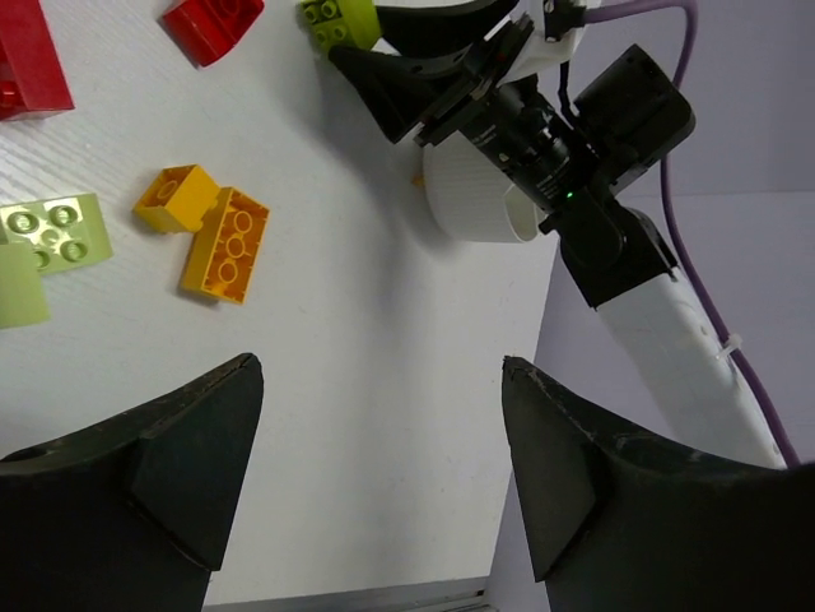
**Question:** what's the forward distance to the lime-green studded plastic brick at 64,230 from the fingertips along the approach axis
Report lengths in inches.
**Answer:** About 3 inches.

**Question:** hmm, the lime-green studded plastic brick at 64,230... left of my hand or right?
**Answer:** Left.

